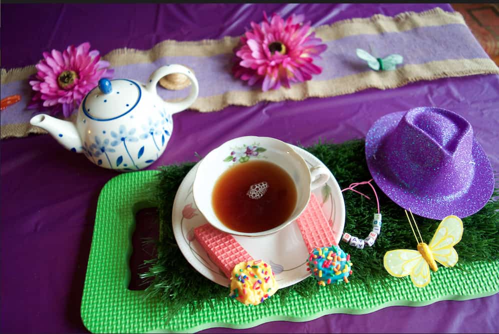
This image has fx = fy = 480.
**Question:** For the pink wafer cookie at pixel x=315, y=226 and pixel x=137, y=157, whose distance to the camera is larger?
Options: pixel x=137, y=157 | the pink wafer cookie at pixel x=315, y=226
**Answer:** pixel x=137, y=157

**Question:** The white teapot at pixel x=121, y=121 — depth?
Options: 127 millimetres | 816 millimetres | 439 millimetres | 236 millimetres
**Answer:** 439 millimetres

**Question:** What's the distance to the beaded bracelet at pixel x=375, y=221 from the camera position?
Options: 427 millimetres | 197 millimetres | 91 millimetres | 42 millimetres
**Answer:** 427 millimetres

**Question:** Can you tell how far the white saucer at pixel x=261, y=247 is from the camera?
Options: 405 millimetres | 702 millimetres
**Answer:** 405 millimetres

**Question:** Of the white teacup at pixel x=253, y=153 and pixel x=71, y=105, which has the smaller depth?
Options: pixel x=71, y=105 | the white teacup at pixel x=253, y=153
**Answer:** the white teacup at pixel x=253, y=153

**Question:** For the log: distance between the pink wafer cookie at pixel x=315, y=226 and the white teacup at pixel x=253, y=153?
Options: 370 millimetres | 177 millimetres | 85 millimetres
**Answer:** 85 millimetres

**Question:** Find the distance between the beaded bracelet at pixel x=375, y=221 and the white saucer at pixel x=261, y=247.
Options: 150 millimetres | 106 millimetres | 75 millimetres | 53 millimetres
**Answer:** 106 millimetres

